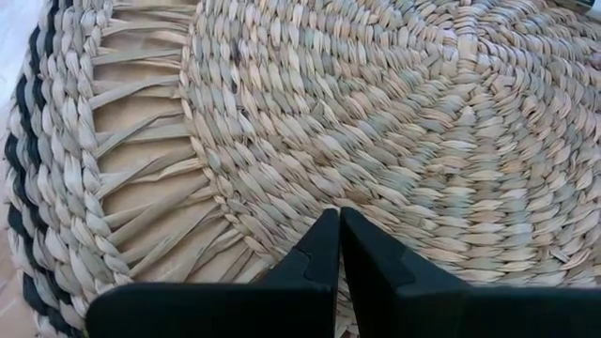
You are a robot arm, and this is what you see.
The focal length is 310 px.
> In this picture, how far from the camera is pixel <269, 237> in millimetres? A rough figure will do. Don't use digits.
One hundred twenty millimetres
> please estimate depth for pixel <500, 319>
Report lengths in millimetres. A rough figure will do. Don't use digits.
Thirty-five millimetres
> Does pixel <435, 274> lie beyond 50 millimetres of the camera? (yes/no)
Yes
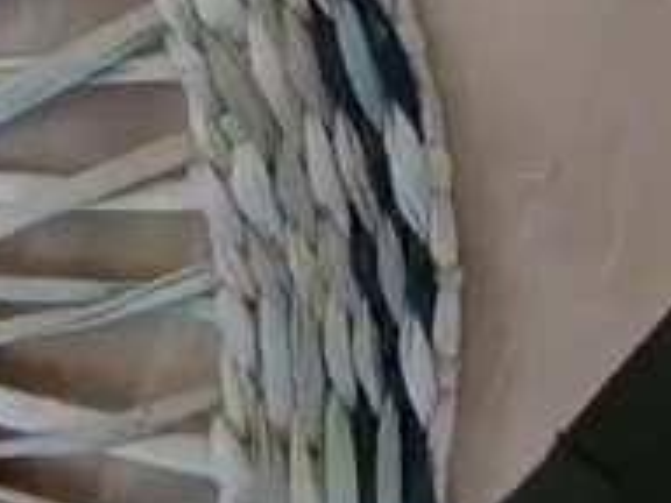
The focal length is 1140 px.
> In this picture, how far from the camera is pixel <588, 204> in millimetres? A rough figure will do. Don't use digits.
One hundred thirty-six millimetres
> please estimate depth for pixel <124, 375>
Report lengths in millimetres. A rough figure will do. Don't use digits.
One hundred sixty-three millimetres
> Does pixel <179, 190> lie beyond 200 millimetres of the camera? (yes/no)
No
